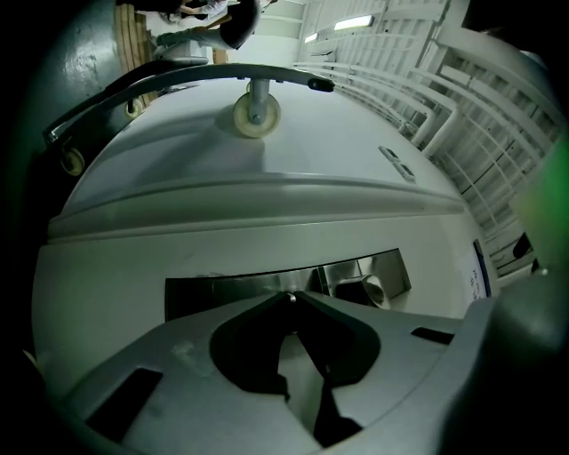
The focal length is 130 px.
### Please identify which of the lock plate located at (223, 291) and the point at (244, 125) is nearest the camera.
lock plate located at (223, 291)

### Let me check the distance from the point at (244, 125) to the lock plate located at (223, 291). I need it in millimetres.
368

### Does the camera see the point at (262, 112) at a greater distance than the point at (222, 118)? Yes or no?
no

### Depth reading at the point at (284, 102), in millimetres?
592

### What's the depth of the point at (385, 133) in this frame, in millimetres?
646

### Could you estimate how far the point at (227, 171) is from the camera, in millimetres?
254

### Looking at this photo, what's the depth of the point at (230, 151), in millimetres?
290

